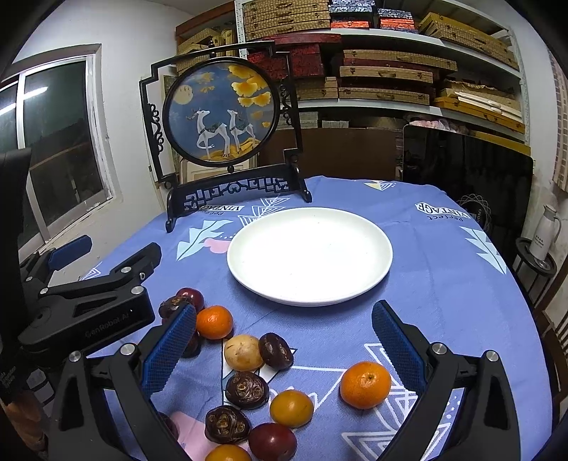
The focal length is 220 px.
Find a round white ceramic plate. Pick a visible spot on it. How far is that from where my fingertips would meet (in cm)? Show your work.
Where the fingertips would meet: pixel (287, 301), depth ≈ 12.9 cm
Round white ceramic plate: pixel (310, 255), depth ≈ 35.4 cm
Ahead = object depth - fingertip depth = 35.4 - 12.9 = 22.5 cm
Right of the fingertips ≈ 3.9 cm
Down from the fingertips ≈ -1.3 cm
Straight-line distance = sqrt(ahead^2 + right^2 + down^2) = sqrt(22.5^2 + 3.9^2 + (-1.3)^2) = 22.9 cm
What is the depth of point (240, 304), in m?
0.28
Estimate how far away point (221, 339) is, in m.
0.24
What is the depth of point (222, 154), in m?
0.52
